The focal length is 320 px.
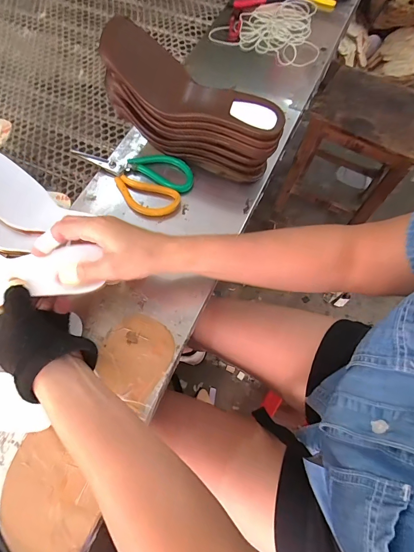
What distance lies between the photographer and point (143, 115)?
426mm

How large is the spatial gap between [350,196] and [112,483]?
4.404 ft

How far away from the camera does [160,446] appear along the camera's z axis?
0.908 ft

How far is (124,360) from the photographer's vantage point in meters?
0.36

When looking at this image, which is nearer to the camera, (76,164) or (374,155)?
(76,164)

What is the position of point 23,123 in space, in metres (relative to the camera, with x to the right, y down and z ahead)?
(-0.322, -0.267, 0.536)

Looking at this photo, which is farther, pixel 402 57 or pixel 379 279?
pixel 402 57

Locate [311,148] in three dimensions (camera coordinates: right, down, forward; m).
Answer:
(0.327, -0.403, 1.022)

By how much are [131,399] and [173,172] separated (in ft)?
1.05

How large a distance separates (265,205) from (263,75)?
0.72 meters

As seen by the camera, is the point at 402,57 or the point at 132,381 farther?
the point at 402,57

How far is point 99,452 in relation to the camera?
244mm

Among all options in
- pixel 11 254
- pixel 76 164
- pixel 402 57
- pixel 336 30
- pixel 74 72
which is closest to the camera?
pixel 11 254

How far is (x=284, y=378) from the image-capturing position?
52.5 centimetres

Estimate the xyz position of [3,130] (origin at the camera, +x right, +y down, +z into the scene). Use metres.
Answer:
(-0.294, -0.209, 0.440)

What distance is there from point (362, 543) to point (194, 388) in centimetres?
87.1

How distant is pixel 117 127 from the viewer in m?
0.53

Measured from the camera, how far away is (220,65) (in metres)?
0.56

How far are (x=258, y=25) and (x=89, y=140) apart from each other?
0.39m

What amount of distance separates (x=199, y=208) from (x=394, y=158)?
0.64 meters

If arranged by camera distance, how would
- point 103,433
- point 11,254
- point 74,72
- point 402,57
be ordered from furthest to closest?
point 402,57
point 74,72
point 11,254
point 103,433

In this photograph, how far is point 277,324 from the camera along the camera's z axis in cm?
54.4

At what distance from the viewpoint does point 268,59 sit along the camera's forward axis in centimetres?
58.4
